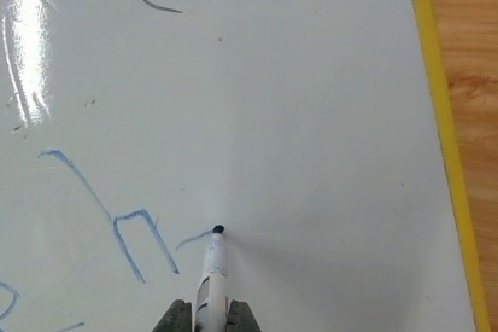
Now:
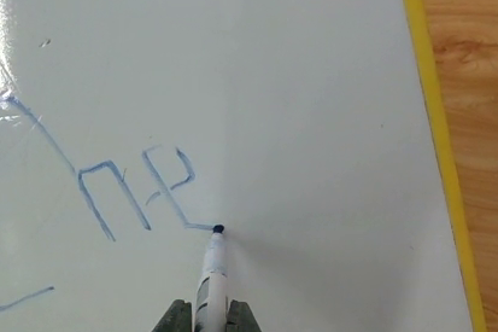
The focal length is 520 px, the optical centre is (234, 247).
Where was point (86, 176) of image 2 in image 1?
[120, 223]
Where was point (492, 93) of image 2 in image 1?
out of view
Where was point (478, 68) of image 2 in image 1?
[485, 103]
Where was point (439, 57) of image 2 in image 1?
[447, 92]
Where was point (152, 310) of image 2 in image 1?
out of view
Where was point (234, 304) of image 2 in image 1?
on the gripper
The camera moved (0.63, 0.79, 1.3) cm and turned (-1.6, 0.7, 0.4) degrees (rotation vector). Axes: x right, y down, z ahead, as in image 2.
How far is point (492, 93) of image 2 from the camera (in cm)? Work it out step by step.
Same point in image 1: out of view, so can't triangulate
Depth ≈ 32.6 cm
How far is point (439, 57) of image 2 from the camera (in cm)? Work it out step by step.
Same point in image 1: (447, 92)
Lens distortion: small
Corrected for the turn = (447, 92) rotated by (1.6, -0.7, -0.4) degrees = (440, 75)
Disparity in y = 75 - 57 = 18 px
Pixels from centre = 75 - 247 = -172 px
Depth = (focal length · move down - pixels from centre · move ahead) / disparity = (520 · 0.79 - (-172) · 1.3) / 18 = (410.8 - (-223.6)) / 18 = 634.4 / 18 = 35.2 cm
